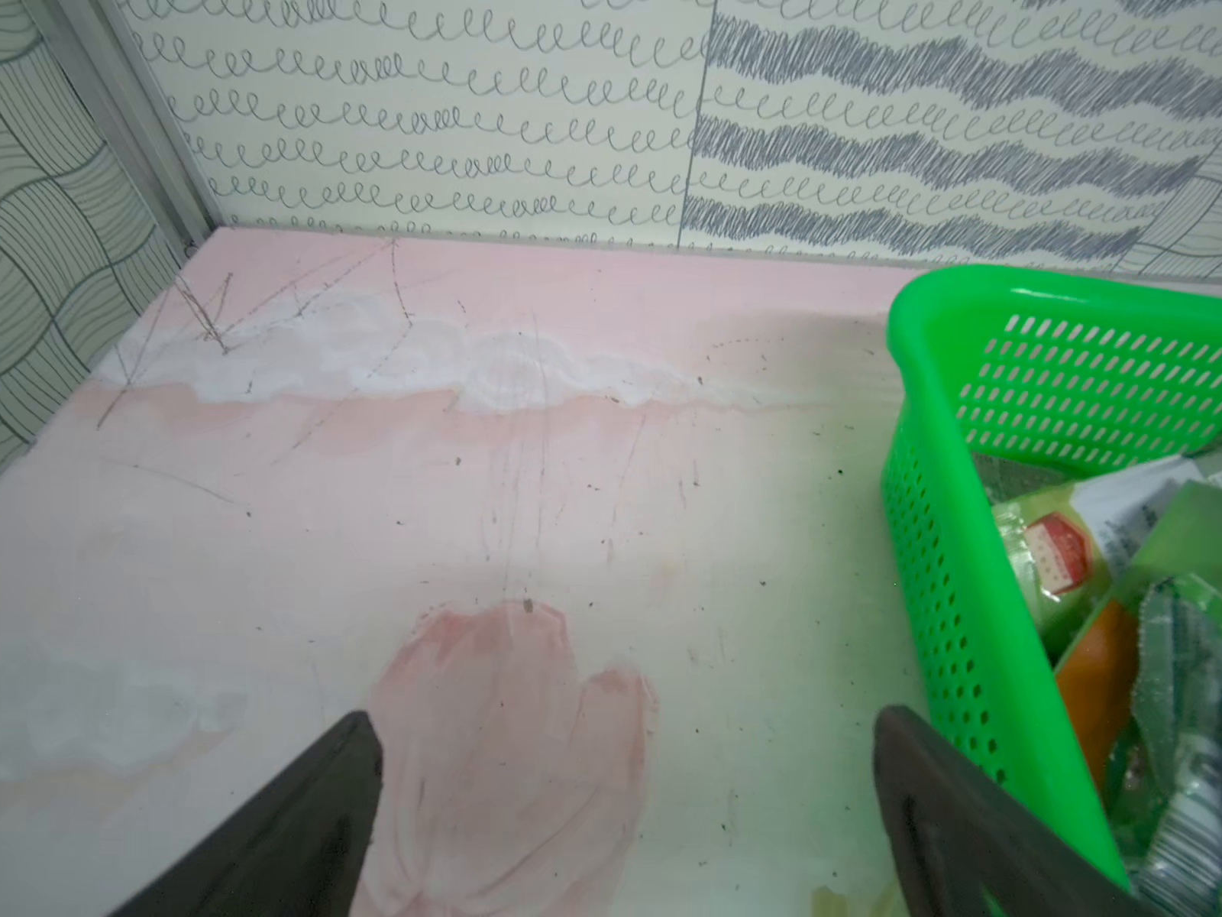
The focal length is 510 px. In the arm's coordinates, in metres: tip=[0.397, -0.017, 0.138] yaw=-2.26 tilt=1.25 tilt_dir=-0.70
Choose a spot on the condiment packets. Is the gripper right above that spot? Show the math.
Condiment packets: at (1191, 660)
Spot straight below the gripper: (611, 849)
Gap right in the image ~ 0.167 m
Gap up in the image ~ 0.032 m
Image right, in the arm's axes = (cos(yaw), sin(yaw)) = (cos(-2.26), sin(-2.26)) = (-0.636, -0.772)
Image up, in the arm's axes = (-sin(yaw), cos(yaw)) = (0.772, -0.636)
Move = gap right * image right + gap up * image up = 0.167 * (-0.636, -0.772) + 0.032 * (0.772, -0.636) = (-0.082, -0.149) m
Target = tip + move = (0.397, -0.017) + (-0.082, -0.149) = (0.315, -0.166) m
Distance to move = sqrt((-0.082)**2 + (-0.149)**2) = 0.170 m
Lined up (within 0.02 m)? 0.170 >= 0.02, so no
